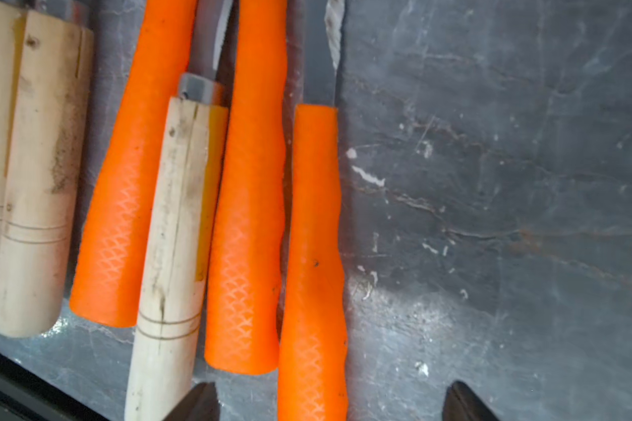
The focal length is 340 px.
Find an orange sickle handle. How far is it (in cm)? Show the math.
Pixel: (248, 226)
Edge pixels: (224, 162), (283, 165)
Span in the image = √((283 - 224)² + (165 - 162)²) = 59 px
Actual span ≈ 2.1 cm
Distance = focal length × actual span / span in the image = 340 × 2.1 / 59 = 12.1 cm
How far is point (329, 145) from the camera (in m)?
0.123
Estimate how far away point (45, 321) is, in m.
0.151
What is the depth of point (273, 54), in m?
0.119
